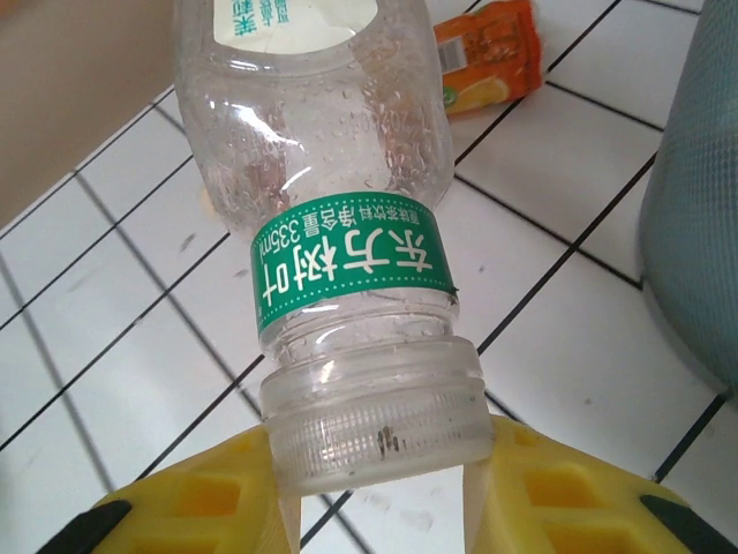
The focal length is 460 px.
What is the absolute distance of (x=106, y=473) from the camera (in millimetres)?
287

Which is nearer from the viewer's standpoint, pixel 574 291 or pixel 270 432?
pixel 270 432

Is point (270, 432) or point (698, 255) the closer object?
point (270, 432)

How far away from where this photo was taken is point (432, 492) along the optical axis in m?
0.064

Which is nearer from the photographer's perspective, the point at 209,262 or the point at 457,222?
the point at 457,222

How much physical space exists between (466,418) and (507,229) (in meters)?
0.229

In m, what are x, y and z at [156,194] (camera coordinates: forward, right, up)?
(0.390, -0.183, 0.075)

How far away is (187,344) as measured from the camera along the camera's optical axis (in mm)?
313

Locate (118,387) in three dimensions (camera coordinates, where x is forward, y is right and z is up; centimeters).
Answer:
(31.4, -17.4, -7.3)

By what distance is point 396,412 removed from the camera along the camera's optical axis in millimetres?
69

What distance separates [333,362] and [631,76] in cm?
33.6

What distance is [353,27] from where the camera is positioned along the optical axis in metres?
0.092

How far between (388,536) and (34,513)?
23.3 centimetres

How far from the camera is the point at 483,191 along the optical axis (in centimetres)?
30.1

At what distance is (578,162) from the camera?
0.955 feet

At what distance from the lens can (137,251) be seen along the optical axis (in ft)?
1.204

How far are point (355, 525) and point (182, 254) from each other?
23.3cm

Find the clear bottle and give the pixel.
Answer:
(336, 173)
